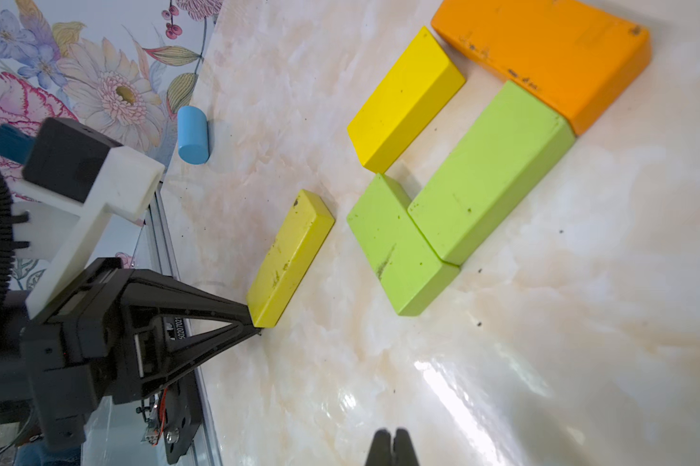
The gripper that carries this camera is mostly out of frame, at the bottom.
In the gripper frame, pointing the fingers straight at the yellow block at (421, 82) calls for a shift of 0.4 in right and 3.7 in up.
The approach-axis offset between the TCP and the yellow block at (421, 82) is 4.0 in.
